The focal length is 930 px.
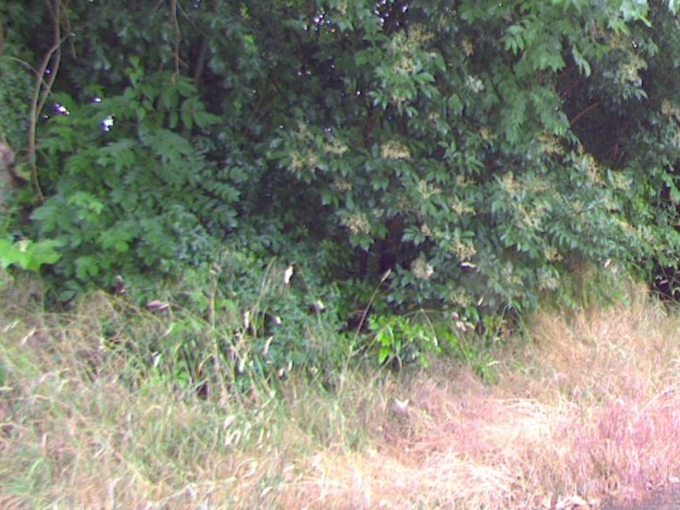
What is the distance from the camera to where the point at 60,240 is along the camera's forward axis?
14.4 feet

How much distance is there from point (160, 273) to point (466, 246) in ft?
4.88

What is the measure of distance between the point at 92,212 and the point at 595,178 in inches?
113

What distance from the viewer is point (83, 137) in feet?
14.8

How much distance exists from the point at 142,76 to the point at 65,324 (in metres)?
1.16

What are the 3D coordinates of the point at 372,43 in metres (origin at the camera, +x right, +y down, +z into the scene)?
(0.16, -0.95, 4.31)

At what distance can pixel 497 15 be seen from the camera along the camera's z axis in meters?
4.43

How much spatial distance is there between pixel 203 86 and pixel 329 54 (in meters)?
0.69

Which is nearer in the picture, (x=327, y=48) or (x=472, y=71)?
(x=327, y=48)

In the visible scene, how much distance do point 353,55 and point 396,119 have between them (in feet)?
1.67

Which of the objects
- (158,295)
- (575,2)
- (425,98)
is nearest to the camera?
(575,2)

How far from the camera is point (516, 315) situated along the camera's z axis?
580 cm

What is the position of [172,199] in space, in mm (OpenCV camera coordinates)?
(-793, -270, 4736)

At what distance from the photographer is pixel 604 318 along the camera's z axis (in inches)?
239

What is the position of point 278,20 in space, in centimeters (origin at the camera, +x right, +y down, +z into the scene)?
(-30, -115, 478)

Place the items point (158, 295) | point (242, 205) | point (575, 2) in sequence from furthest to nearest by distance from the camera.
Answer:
point (242, 205), point (158, 295), point (575, 2)

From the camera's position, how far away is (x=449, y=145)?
4.75 meters

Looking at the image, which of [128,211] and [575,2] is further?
[128,211]

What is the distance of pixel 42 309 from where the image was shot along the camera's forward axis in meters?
4.59

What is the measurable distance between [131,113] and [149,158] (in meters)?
0.22

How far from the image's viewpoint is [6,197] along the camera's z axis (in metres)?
4.53

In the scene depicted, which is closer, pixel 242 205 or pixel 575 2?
pixel 575 2

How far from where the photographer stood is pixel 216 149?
4.93m
